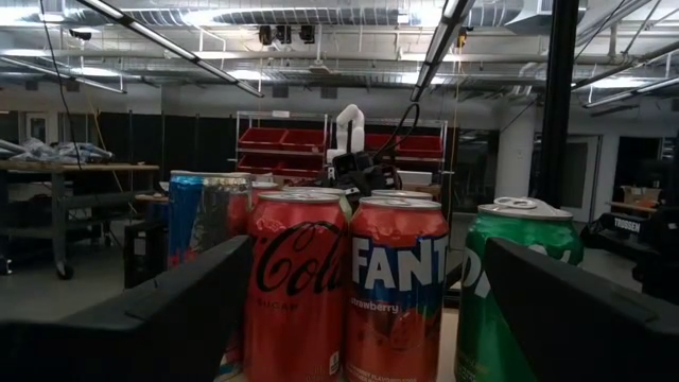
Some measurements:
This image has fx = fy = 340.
teleop check: sideways distance from claw to the green can at [522, 221]?
A. right by 9.8 centimetres B. left by 9.8 centimetres
A. right by 9.8 centimetres
Are my fingertips within 20 centimetres of the red can at [399, 227]?
A. Yes B. No
A. Yes
How far is the green can at [522, 221] in front of your fingers, counting only the gripper's forward direction?
A. 39.3 centimetres B. 18.9 centimetres C. 9.1 centimetres
C. 9.1 centimetres
